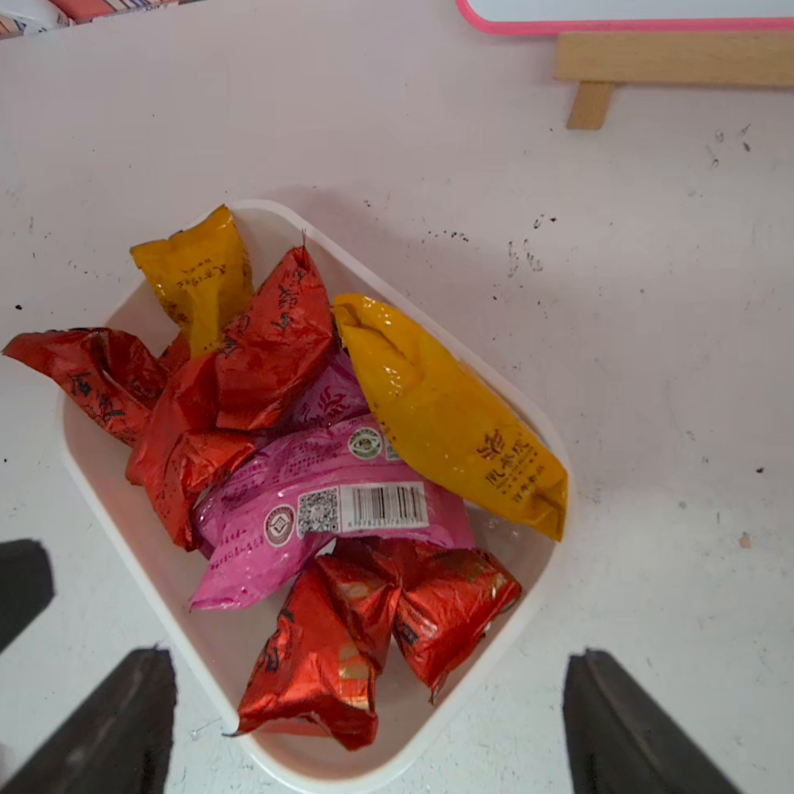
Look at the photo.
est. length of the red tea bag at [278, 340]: 7.9 cm.
